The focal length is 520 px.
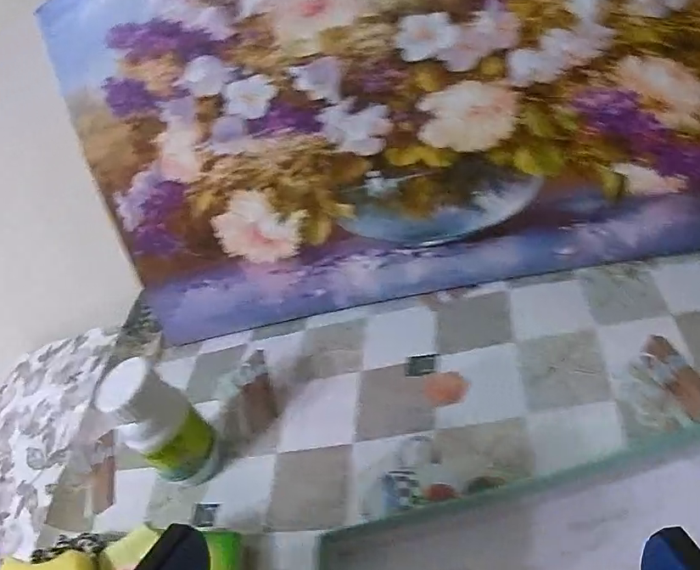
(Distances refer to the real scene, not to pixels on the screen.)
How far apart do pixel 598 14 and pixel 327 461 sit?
39.9cm

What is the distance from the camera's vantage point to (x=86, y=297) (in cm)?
66.6

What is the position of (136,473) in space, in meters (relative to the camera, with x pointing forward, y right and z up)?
(0.427, -0.201, -0.162)

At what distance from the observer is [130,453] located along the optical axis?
1.480 feet

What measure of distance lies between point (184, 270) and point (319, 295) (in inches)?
5.59

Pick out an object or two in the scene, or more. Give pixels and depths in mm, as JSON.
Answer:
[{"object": "checkered table", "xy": [496, 355], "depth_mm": 379}, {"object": "shallow tray", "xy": [585, 476], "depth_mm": 257}, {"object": "green label", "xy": [161, 427], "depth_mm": 355}, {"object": "flower painting", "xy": [411, 66], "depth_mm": 385}, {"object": "green sponge", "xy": [225, 563], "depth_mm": 298}]

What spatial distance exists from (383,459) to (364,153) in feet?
0.798

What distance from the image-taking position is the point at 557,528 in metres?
0.258

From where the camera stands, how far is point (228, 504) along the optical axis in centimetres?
36.5

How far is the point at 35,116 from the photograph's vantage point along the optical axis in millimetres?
524

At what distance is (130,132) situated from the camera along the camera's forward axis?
454 mm

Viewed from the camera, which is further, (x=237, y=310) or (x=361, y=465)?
(x=237, y=310)

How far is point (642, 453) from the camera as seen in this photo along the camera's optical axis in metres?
0.250

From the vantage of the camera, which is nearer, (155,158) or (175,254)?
(155,158)

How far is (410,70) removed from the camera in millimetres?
386

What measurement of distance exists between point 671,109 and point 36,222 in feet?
2.378

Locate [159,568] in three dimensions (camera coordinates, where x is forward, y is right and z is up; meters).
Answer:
(0.084, -0.038, -0.052)

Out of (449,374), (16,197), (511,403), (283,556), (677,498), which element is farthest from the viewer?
(16,197)
